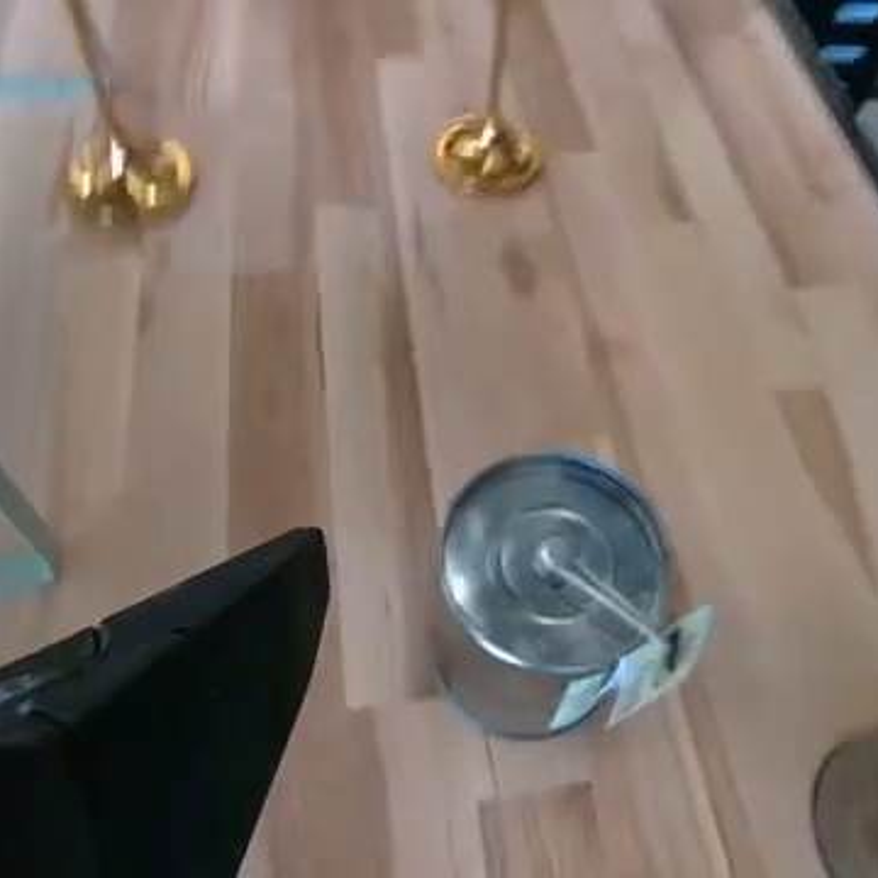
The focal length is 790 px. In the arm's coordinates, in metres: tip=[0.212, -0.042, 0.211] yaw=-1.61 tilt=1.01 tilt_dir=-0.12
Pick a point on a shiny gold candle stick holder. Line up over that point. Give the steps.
Shiny gold candle stick holder: at (128, 174)
Where the gripper would land: (494, 870)
Gap right in the picture ~ -0.219 m
Gap up in the picture ~ 0.328 m
Picture right, in the arm's axes = (cos(yaw), sin(yaw)) = (cos(-1.61), sin(-1.61)) = (-0.039, -0.999)
Picture up, in the arm's axes = (-sin(yaw), cos(yaw)) = (0.999, -0.039)
Move = gap right * picture right + gap up * picture up = -0.219 * (-0.039, -0.999) + 0.328 * (0.999, -0.039) = (0.336, 0.206) m
Target = tip + move = (0.212, -0.042) + (0.336, 0.206) = (0.548, 0.164) m
Distance to move = sqrt(0.336**2 + 0.206**2) = 0.394 m
Already lined up (within 0.02 m)? 0.394 >= 0.02, so no
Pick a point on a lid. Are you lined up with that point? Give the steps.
Lid: at (554, 501)
Where the gripper would land: (494, 870)
Gap right in the picture ~ 0.008 m
Gap up in the picture ~ 0.095 m
Picture right, in the arm's axes = (cos(yaw), sin(yaw)) = (cos(-1.61), sin(-1.61)) = (-0.039, -0.999)
Picture up, in the arm's axes = (-sin(yaw), cos(yaw)) = (0.999, -0.039)
Move = gap right * picture right + gap up * picture up = 0.008 * (-0.039, -0.999) + 0.095 * (0.999, -0.039) = (0.095, -0.012) m
Target = tip + move = (0.212, -0.042) + (0.095, -0.012) = (0.307, -0.054) m
Distance to move = sqrt(0.095**2 + (-0.012)**2) = 0.096 m
Lined up (within 0.02 m)? 0.096 >= 0.02, so no
